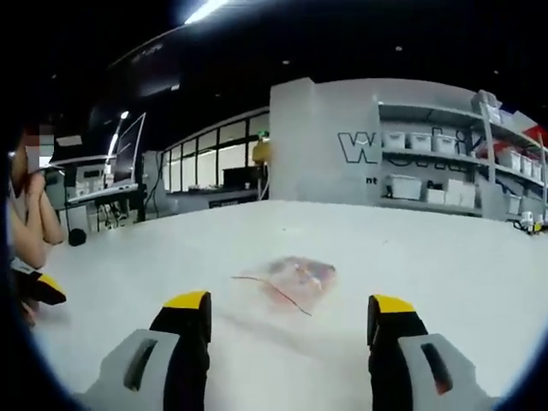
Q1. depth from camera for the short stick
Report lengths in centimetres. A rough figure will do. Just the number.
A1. no short stick visible

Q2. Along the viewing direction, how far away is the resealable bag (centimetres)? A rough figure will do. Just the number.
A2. 20

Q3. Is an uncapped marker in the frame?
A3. no

